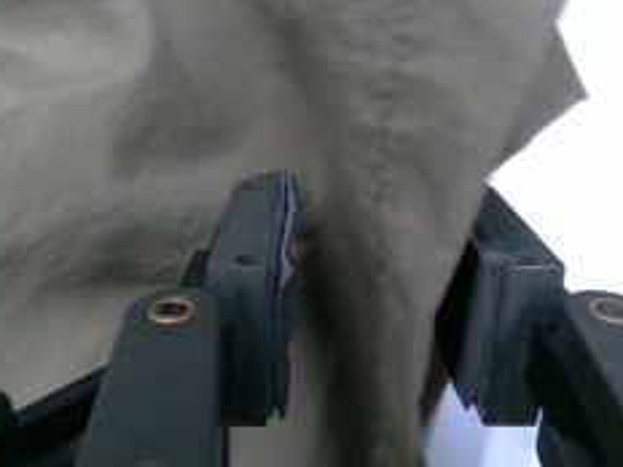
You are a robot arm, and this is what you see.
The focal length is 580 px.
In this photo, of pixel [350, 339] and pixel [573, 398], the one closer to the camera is pixel [573, 398].
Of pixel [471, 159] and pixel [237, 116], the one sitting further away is pixel [237, 116].
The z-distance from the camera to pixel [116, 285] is 9.6 centimetres.
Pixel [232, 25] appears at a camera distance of 10.1 centimetres.
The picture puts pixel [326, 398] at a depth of 9.9 centimetres.
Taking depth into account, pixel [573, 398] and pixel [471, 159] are 3.0 centimetres apart.
